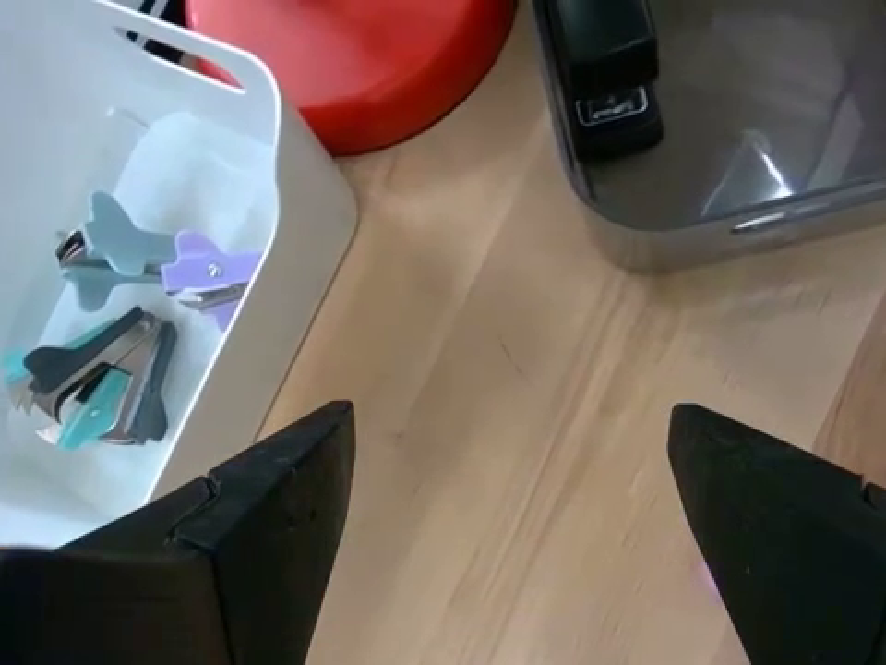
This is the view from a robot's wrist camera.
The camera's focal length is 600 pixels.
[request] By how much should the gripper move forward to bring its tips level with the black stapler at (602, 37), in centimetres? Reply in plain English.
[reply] About 12.0 cm along the axis.
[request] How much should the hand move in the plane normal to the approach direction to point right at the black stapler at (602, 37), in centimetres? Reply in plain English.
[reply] I'd say 3.5 cm right and 8.1 cm up.
